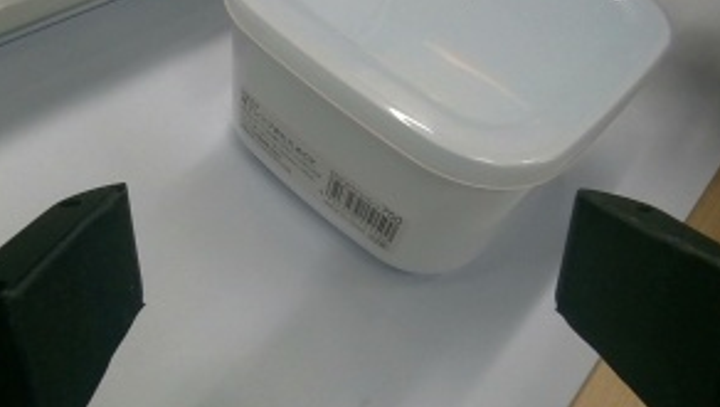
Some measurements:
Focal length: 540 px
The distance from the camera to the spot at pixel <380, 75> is 139 millimetres.
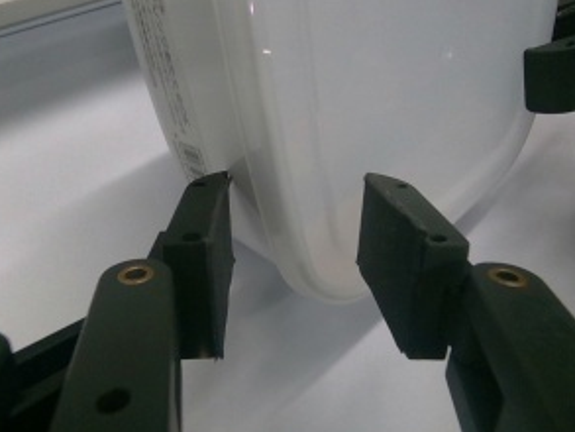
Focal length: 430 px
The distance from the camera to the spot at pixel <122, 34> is 193 millimetres.
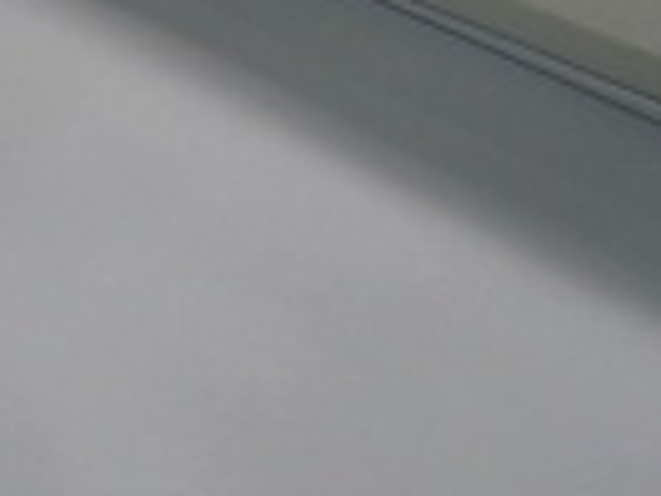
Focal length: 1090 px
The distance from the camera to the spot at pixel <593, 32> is 243 millimetres.
